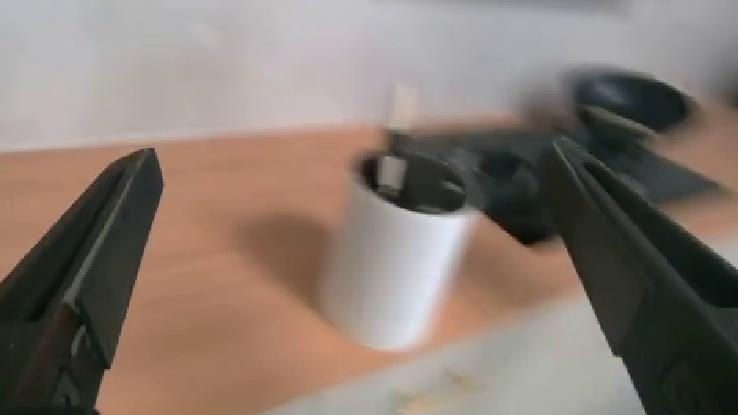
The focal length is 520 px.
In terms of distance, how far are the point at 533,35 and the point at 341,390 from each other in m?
1.15

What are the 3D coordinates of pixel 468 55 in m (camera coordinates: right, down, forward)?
(0.245, -0.379, 1.297)

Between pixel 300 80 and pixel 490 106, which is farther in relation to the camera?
pixel 490 106

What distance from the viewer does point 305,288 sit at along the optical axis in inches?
27.12

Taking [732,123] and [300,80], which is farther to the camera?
[732,123]

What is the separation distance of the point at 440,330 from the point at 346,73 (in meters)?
0.65

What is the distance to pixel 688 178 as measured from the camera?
4.130ft

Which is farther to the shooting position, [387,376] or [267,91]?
[267,91]

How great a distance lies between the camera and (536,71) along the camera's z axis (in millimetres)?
1471

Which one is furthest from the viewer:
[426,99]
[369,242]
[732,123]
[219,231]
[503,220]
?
[732,123]

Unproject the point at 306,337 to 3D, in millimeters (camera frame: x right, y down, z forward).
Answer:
(-77, 156, 620)

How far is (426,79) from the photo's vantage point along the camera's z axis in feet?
4.21

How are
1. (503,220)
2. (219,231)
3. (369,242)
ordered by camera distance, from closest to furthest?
(369,242)
(219,231)
(503,220)

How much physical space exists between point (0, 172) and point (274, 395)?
55.1 centimetres

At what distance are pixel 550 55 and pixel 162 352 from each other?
1.33m

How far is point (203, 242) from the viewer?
27.93 inches

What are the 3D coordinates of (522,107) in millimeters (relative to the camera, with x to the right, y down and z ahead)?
(437, -289, 1522)

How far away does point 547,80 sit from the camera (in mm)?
1542

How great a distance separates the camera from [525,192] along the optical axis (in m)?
1.10

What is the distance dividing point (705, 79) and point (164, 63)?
1.92m

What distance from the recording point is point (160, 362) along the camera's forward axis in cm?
53.1

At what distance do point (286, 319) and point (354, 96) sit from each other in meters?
0.69

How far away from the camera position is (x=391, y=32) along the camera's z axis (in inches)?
44.90
